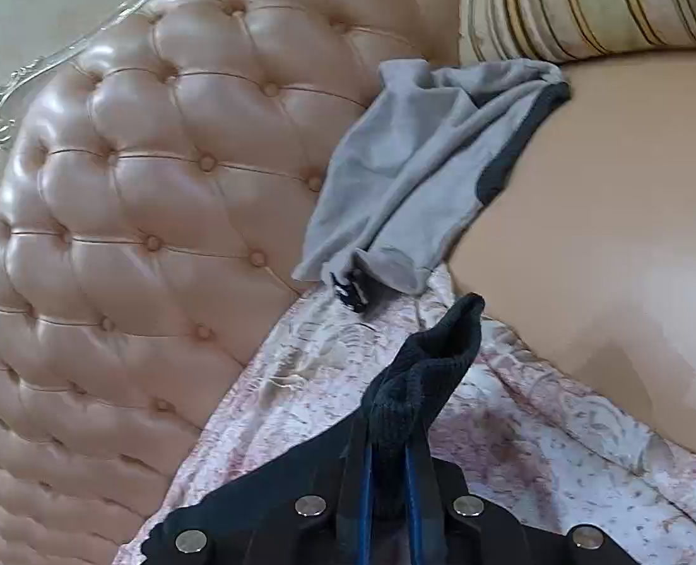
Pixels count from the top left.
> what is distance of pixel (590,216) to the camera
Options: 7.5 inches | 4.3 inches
7.5 inches
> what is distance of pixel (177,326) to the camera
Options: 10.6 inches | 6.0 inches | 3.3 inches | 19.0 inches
19.0 inches
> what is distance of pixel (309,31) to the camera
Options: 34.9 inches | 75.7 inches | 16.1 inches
16.1 inches
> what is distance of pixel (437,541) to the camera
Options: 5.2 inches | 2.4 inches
2.4 inches
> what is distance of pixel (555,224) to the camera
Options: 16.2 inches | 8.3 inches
8.3 inches
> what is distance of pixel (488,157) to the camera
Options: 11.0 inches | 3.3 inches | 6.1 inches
11.0 inches
